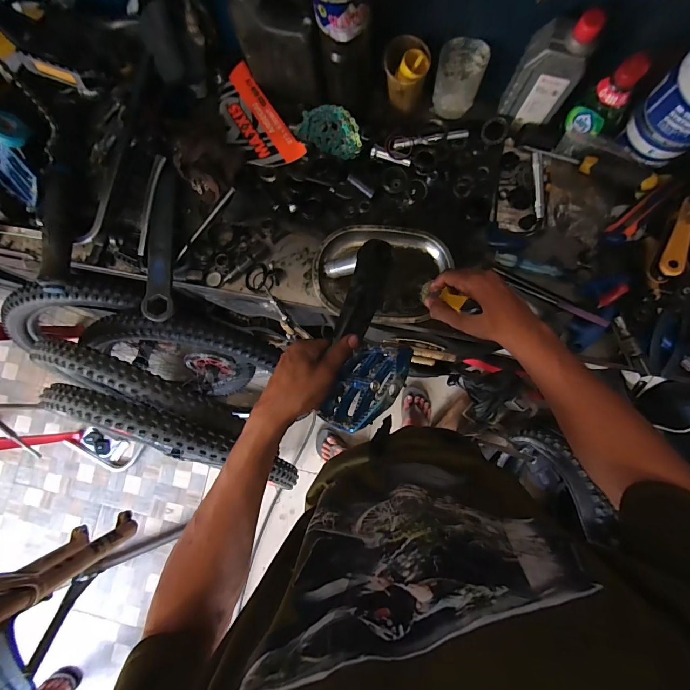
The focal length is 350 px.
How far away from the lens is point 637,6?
440 millimetres

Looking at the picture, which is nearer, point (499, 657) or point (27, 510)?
point (499, 657)

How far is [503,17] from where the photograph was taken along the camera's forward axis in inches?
19.46

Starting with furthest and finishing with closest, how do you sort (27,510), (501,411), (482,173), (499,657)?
1. (27,510)
2. (501,411)
3. (482,173)
4. (499,657)

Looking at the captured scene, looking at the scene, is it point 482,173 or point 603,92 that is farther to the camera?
point 482,173

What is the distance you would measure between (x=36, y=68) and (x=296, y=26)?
32.1cm

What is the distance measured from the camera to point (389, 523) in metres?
0.313

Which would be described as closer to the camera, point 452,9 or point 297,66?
point 452,9

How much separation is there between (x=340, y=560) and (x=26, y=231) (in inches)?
25.63

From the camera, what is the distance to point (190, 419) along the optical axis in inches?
31.02

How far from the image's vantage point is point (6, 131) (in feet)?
1.492

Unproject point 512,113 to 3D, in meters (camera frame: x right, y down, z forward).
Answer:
(0.267, -0.369, 0.562)

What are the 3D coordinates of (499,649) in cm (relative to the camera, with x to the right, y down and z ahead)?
(7.5, 14.9, 17.3)

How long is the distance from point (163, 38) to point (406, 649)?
30.43 inches

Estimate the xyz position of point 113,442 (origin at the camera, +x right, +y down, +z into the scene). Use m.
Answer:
(-0.938, 0.394, 1.429)

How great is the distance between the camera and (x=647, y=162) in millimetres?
545

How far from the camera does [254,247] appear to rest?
0.604m

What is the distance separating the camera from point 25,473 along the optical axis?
1467 millimetres

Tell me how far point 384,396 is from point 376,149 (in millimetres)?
457

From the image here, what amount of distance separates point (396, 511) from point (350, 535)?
0.048 meters

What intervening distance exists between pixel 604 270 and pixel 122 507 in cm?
174.3

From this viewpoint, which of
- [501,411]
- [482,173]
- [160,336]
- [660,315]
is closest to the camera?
[660,315]

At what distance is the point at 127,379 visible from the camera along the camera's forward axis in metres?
0.763
